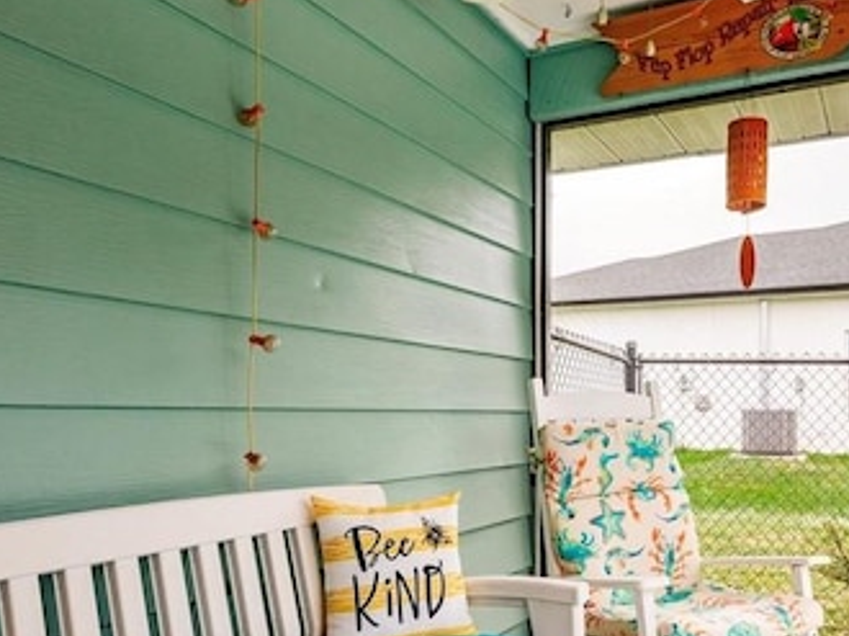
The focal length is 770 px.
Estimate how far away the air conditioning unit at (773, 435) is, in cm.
438.7
